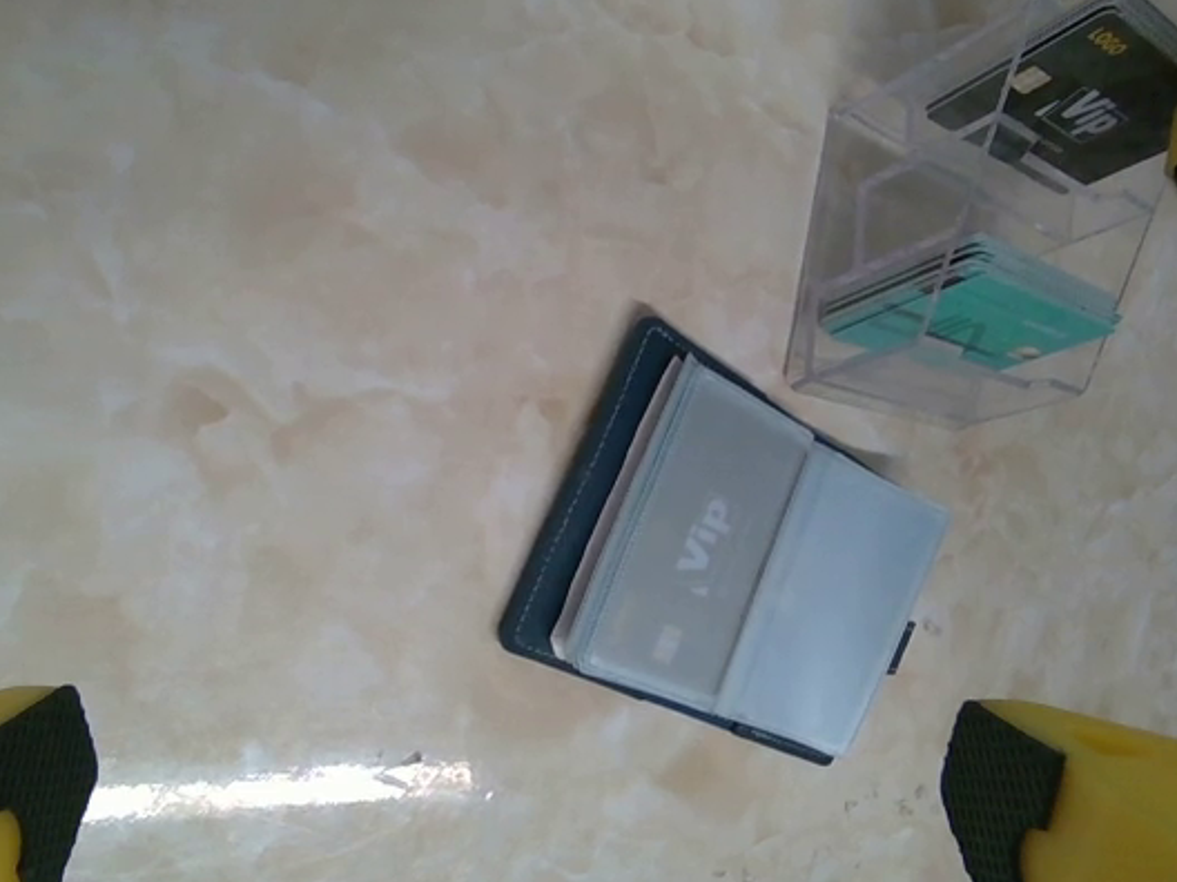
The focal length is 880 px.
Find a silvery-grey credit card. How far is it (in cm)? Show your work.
Pixel: (656, 622)
Edge pixels: (632, 687), (752, 394)
Apparent span = √((752 − 632)² + (687 − 394)²) = 317 px
True span ≈ 9.6 cm
Depth = focal length × true span / apparent span = 880 × 9.6 / 317 = 26.6 cm
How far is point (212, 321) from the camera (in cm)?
19.7
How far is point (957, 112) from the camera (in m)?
0.263
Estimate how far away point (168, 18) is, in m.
0.186
